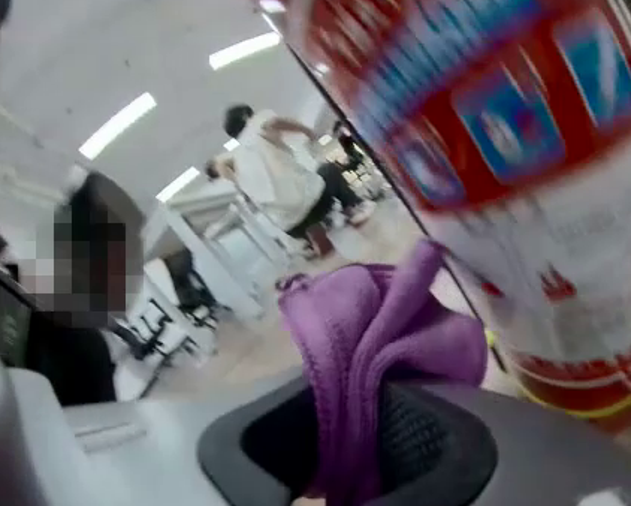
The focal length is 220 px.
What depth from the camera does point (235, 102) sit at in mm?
4671

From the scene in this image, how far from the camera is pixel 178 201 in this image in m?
1.212

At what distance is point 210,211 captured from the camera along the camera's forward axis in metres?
1.546

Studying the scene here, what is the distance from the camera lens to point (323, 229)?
1306 millimetres

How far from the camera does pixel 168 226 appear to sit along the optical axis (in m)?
1.218

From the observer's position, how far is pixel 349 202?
1.344 m

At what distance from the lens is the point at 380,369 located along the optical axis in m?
0.089

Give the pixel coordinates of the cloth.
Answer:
(373, 324)

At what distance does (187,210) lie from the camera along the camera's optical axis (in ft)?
4.165

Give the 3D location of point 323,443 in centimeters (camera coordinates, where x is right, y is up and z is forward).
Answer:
(0.1, -8.3, 8.1)
